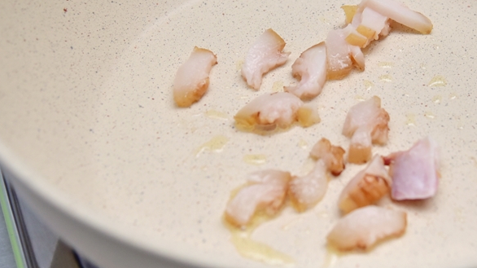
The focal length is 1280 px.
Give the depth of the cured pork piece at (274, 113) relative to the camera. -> Around 20 inches.
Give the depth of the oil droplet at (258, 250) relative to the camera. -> Around 19 inches.
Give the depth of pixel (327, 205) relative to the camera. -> Around 19 inches.
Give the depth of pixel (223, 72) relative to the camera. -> Around 22 inches.
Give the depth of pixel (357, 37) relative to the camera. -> Around 22 inches.
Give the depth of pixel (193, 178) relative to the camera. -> Around 20 inches.
